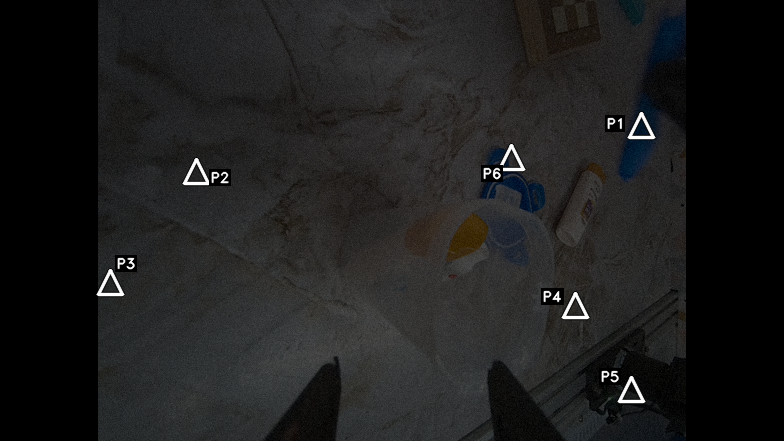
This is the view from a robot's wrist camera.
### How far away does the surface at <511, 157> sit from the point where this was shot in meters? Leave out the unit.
0.315

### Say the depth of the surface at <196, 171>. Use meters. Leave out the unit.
0.186

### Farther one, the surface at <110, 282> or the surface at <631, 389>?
surface at <631, 389>

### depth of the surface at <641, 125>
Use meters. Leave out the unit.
0.167

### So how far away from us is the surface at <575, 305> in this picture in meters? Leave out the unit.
0.387

